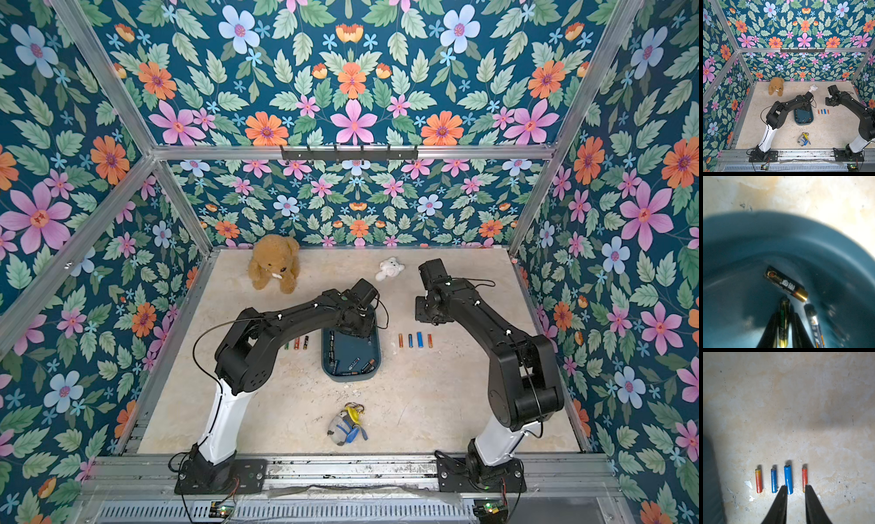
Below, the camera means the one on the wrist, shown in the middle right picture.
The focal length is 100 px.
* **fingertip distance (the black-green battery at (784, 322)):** 0.9 centimeters
